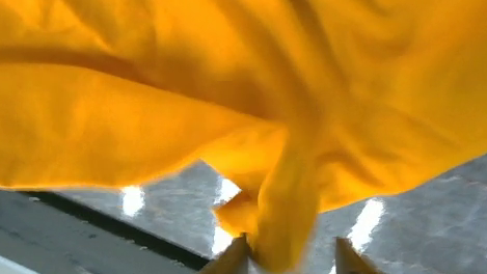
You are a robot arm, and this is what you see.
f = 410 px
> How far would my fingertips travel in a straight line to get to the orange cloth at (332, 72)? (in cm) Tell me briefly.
7.8cm.
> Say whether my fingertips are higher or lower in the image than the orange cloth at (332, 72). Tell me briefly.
The fingertips are lower in the image.
